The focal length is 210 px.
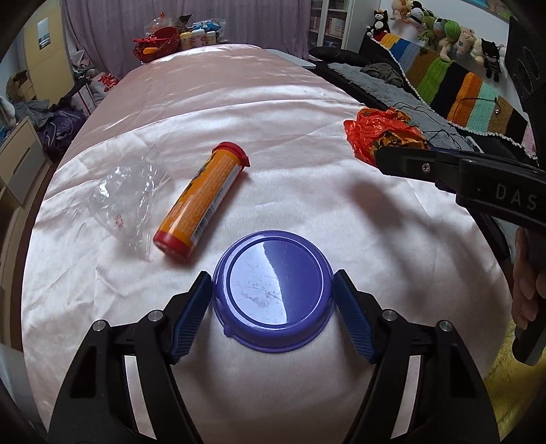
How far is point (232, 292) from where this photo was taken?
0.105 m

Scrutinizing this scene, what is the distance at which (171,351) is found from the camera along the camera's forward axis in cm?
5.8

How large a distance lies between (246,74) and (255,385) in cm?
47.3

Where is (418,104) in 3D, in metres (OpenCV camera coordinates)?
(0.835, -0.667, 0.861)

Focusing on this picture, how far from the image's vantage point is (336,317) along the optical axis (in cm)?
11.5

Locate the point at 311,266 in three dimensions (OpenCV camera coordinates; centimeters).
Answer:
(2.1, 2.6, 11.6)

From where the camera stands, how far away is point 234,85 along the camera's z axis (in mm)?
305

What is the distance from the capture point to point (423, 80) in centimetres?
87.9

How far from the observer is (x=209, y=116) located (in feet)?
0.774

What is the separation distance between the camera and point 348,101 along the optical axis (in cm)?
29.0

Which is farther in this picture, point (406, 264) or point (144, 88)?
point (144, 88)

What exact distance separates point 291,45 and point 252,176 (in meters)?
2.335

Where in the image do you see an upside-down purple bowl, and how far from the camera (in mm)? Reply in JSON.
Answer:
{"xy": [273, 287], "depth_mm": 108}

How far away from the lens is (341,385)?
8.9cm

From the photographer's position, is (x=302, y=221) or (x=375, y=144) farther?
(x=302, y=221)

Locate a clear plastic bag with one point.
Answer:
(130, 195)

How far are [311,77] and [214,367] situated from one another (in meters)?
0.480

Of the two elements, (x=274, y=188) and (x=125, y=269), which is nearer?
(x=125, y=269)

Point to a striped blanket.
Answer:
[454, 85]

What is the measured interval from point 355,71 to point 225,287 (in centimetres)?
148.7
